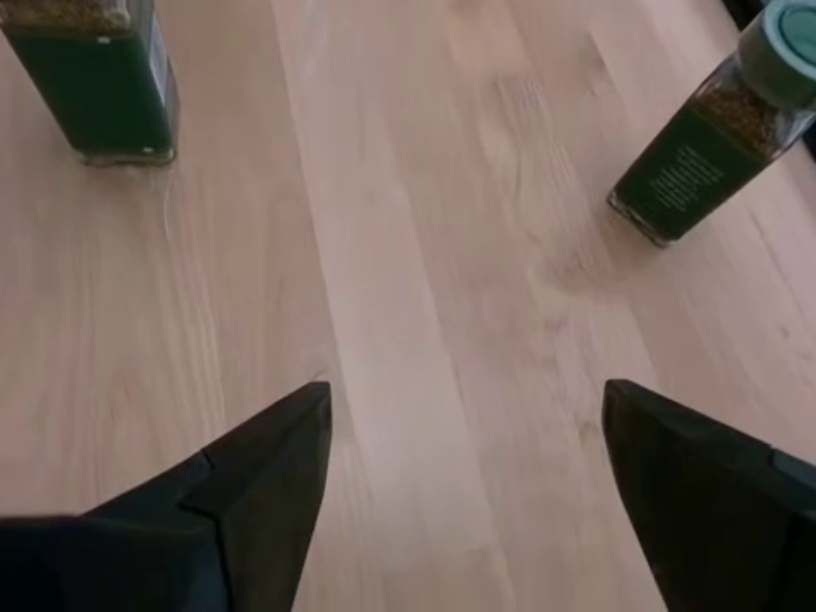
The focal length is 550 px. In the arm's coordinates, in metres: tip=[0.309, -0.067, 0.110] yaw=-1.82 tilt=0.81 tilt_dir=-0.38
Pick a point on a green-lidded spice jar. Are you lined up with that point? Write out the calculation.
Green-lidded spice jar: pixel (801, 62)
Spot straight below the gripper: (397, 486)
Offset right in the picture: about 0.125 m
Offset up in the picture: about 0.128 m
Picture right, in the arm's axes = (cos(yaw), sin(yaw)) = (cos(-1.82), sin(-1.82)) = (-0.247, -0.969)
Picture up, in the arm's axes = (-sin(yaw), cos(yaw)) = (0.969, -0.247)
Move = offset right * picture right + offset up * picture up = 0.125 * (-0.247, -0.969) + 0.128 * (0.969, -0.247) = (0.093, -0.153) m
Target = tip + move = (0.309, -0.067) + (0.093, -0.153) = (0.402, -0.220) m
Length of the move = sqrt(0.093^2 + (-0.153)^2) = 0.179 m
Lined up (within 0.02 m)? 0.179 >= 0.02, so no
